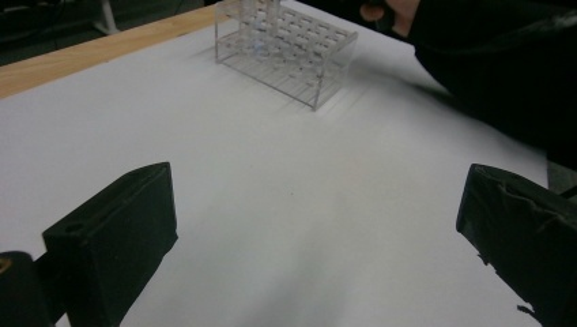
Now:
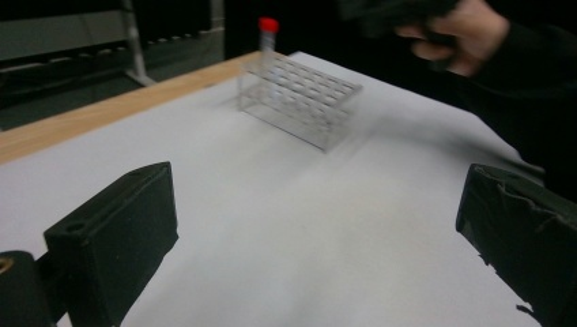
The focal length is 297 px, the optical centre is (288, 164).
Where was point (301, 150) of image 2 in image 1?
[288, 108]
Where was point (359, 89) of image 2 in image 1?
[353, 36]
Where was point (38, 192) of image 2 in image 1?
out of view
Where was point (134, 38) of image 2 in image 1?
out of view
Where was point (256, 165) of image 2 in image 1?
[237, 125]
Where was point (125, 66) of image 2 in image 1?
[93, 17]
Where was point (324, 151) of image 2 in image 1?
[313, 109]
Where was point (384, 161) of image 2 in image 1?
[379, 119]
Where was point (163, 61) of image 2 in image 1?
[136, 13]
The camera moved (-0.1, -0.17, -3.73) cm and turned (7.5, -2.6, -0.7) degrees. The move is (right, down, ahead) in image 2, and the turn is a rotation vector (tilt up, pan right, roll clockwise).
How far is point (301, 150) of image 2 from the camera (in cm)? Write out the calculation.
In image 1: (288, 108)
Lens distortion: small
Without the rotation = (288, 108) rotated by (-7.5, 2.6, 0.7) degrees = (302, 148)
Parallax in y = 148 - 150 = -2 px, too small to triangulate
Depth by eye ~ 39.0 cm
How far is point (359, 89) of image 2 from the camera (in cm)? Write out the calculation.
In image 1: (353, 36)
Lens distortion: small
Without the rotation = (353, 36) rotated by (-7.5, 2.6, 0.7) degrees = (365, 80)
Parallax in y = 80 - 89 = -9 px, too small to triangulate
Depth by eye ~ 39.3 cm
